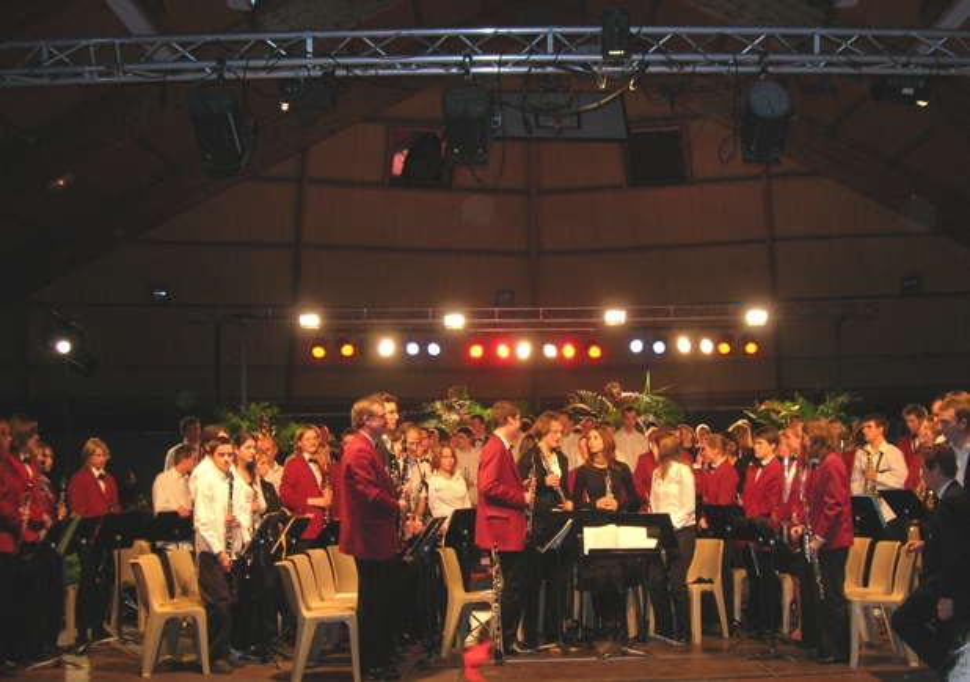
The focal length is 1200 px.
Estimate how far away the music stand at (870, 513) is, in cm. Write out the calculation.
Edge pixels: (868, 494), (868, 537)
Real span ≈ 35.9 cm
Span in pixels = 537 - 494 = 43 px
Depth = focal length * real span / span in pixels = 1200 * 35.9 / 43 = 1001.9 cm
